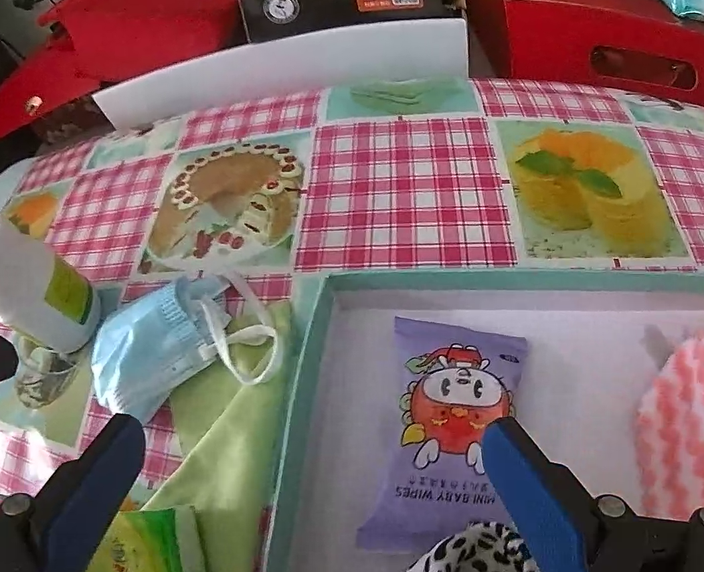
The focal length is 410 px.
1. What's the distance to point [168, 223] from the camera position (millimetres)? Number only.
272
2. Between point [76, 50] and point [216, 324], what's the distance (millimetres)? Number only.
401
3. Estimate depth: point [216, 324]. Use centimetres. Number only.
19.3
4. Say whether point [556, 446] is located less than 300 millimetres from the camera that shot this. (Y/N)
Y
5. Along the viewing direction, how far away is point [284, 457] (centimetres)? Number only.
14.7
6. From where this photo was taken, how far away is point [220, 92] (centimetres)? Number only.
36.9
